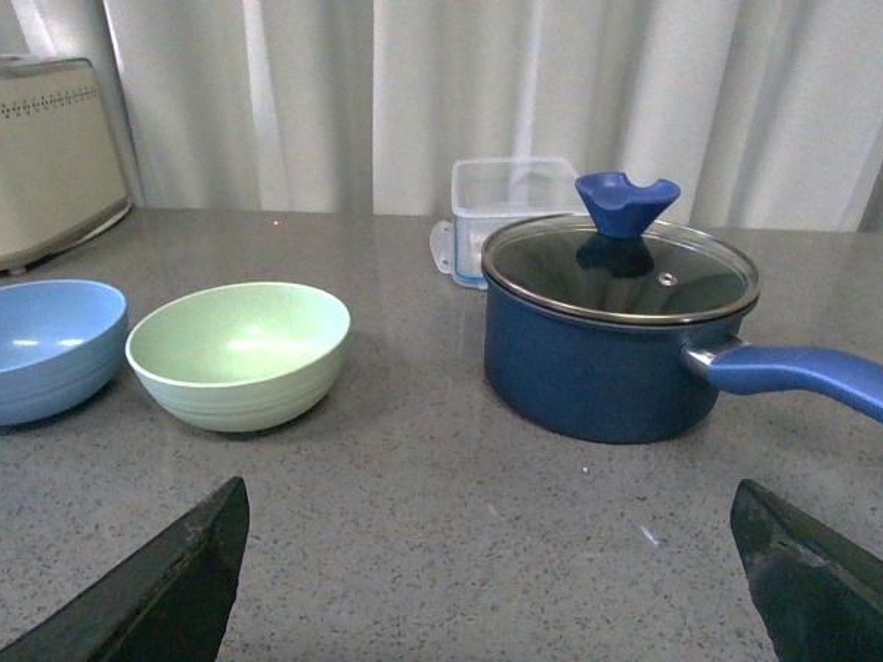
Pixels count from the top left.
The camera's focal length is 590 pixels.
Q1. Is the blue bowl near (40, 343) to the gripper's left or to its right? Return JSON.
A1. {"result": "left"}

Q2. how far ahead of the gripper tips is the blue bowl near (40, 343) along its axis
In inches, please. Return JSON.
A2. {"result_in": 11.4}

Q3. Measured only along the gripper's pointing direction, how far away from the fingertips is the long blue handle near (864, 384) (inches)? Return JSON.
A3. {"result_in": 5.1}

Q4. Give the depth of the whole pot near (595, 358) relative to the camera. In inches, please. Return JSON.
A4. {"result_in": 12.6}

